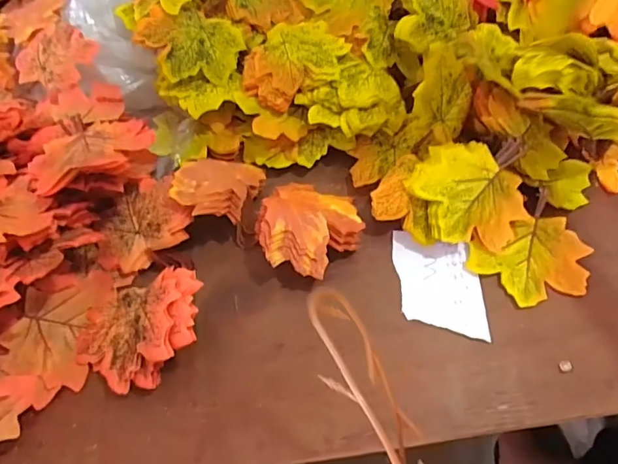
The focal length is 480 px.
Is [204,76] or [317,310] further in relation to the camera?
[204,76]

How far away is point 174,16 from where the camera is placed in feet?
1.504

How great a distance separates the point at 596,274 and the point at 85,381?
1.329 ft

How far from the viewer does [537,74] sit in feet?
1.407

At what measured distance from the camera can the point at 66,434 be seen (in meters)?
0.333

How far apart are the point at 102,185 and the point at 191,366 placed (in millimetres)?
157

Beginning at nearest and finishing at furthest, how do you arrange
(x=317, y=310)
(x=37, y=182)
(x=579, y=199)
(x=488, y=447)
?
(x=317, y=310), (x=37, y=182), (x=579, y=199), (x=488, y=447)

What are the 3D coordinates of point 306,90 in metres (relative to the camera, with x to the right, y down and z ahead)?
(-0.003, -0.132, 0.447)

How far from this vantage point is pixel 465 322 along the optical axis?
1.216 feet

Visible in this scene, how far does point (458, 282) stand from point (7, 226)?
335mm

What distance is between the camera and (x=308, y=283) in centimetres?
39.0

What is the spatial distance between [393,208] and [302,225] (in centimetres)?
7.8

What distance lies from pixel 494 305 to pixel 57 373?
337 millimetres

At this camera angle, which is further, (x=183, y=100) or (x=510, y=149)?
(x=183, y=100)

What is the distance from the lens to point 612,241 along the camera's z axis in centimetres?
40.4

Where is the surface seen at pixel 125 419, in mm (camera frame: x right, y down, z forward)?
(-130, 133, 338)

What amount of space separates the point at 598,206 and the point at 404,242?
17.8cm

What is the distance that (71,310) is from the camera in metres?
0.378

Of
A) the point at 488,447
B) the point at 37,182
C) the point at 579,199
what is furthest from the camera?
the point at 488,447

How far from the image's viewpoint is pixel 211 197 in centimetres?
38.3

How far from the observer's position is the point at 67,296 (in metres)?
0.384

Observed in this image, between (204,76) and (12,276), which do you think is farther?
(204,76)

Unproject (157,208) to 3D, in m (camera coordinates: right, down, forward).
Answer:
(-0.124, -0.019, 0.390)
